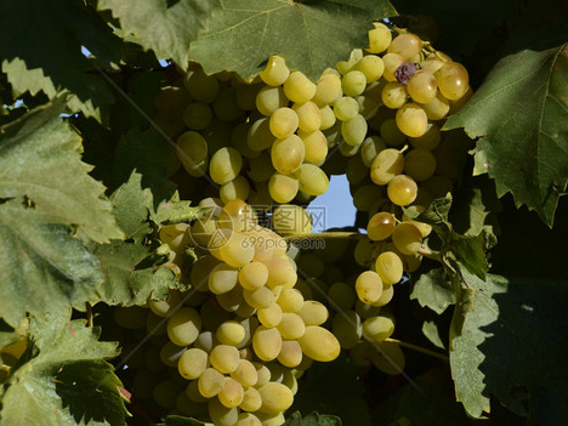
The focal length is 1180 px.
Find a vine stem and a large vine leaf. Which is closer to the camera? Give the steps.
Vine stem: pixel (418, 348), depth: about 65.1 cm
Large vine leaf: pixel (28, 220), depth: about 50.6 cm
Comparison: 50.6 < 65.1
Closer to the camera: large vine leaf
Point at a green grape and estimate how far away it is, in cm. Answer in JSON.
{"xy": [192, 153], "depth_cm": 61.4}
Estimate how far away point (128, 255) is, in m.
0.583
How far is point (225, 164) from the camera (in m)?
0.609
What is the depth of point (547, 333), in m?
0.629
